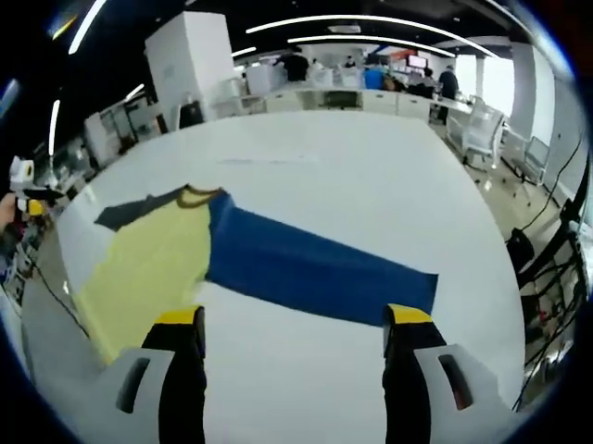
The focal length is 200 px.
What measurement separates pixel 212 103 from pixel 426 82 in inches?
165.92

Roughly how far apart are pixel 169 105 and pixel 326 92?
2652mm

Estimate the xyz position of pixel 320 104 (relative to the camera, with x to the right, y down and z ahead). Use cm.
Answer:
(46.8, -203.1, 291.6)

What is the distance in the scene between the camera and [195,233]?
1.088 ft

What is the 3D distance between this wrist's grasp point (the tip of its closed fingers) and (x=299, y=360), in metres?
0.100

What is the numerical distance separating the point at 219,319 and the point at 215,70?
3433 mm

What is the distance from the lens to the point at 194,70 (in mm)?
1917

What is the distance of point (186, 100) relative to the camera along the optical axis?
88.26 inches

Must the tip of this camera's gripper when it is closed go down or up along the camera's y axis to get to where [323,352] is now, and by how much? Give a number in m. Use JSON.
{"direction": "down", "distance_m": 0.084}

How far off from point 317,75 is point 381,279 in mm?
2368

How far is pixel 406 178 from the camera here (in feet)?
1.257

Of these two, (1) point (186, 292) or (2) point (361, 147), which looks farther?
(2) point (361, 147)

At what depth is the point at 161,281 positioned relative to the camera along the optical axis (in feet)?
0.842

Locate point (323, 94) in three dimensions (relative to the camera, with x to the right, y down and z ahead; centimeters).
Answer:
(51.9, -213.9, 276.8)

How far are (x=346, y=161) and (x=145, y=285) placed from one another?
50.6 centimetres

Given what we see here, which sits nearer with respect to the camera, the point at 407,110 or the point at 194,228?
the point at 194,228

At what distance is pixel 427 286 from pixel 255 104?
133.84 inches

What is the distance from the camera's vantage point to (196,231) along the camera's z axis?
334mm

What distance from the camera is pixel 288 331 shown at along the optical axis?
0.647ft

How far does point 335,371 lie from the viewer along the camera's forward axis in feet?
0.512

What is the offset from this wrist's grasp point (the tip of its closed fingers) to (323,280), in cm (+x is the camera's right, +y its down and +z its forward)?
(2.8, 1.8, 11.0)

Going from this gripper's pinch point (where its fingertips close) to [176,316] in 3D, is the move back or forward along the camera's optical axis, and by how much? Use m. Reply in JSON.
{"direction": "back", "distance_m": 0.043}

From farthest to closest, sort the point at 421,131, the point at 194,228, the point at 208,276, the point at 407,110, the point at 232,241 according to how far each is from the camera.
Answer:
1. the point at 407,110
2. the point at 421,131
3. the point at 194,228
4. the point at 232,241
5. the point at 208,276

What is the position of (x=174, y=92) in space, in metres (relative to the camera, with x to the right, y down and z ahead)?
(-1.883, -2.067, 2.206)

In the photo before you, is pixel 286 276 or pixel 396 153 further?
pixel 396 153

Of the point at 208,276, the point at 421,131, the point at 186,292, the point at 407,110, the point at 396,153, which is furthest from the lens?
the point at 407,110

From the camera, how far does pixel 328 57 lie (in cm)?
536.3
